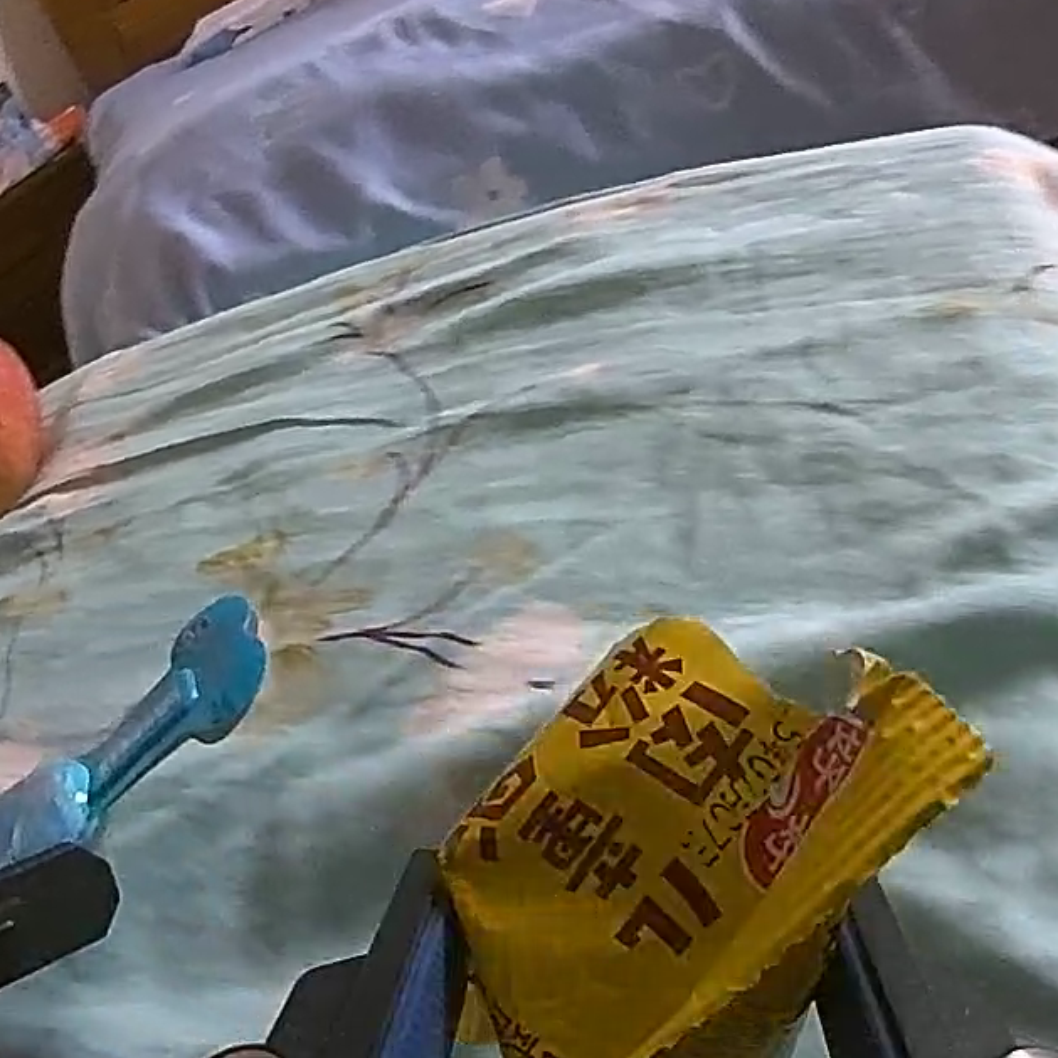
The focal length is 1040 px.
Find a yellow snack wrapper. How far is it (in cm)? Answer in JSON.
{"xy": [695, 838], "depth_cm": 9.8}
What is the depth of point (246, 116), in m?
0.53
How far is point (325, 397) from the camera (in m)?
0.33
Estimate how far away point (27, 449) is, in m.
0.39
